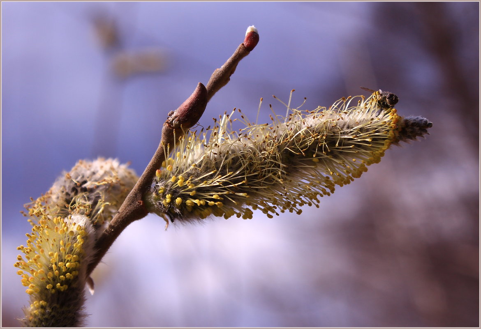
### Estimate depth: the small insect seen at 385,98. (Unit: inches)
2.6 in

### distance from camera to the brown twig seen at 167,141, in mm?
65 mm

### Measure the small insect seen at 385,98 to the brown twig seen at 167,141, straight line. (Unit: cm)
3.4 cm

